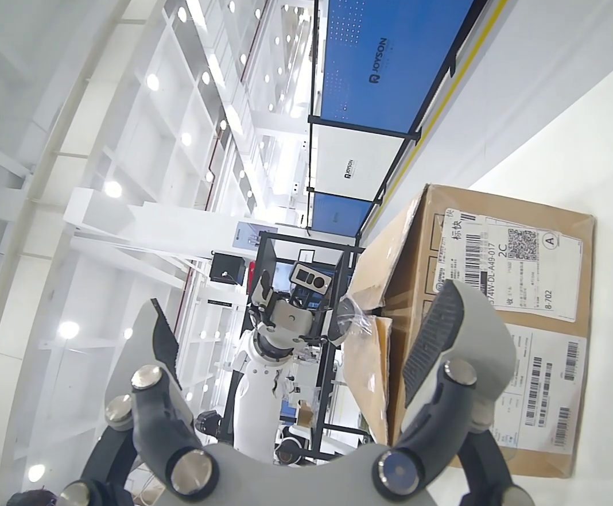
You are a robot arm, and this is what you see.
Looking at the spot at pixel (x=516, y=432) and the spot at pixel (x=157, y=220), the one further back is the spot at pixel (x=157, y=220).
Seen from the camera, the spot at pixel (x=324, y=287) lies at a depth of 431 mm.
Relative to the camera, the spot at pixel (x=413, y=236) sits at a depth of 254 mm.
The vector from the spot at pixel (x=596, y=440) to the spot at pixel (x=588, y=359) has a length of 64 mm.
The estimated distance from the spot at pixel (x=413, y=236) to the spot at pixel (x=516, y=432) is 181 mm.
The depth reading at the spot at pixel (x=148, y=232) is 3766 mm.
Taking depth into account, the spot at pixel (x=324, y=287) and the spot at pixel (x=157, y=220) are 3931 mm apart.
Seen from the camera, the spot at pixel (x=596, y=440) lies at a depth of 190 mm.
